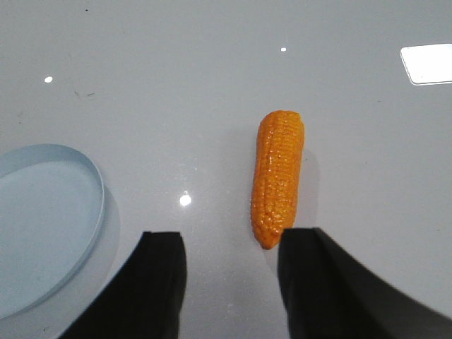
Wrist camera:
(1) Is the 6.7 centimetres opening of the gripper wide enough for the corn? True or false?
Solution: true
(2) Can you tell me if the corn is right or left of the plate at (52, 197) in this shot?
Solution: right
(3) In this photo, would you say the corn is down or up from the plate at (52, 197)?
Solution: up
